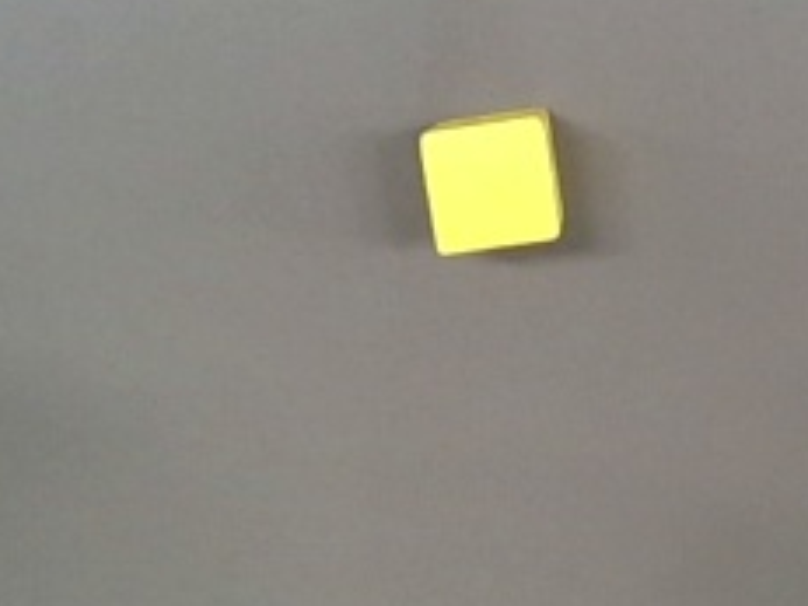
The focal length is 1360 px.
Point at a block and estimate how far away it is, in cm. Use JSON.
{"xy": [491, 166], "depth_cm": 53.5}
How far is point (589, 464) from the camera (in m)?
0.603
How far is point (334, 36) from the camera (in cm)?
57.6
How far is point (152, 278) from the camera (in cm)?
59.7
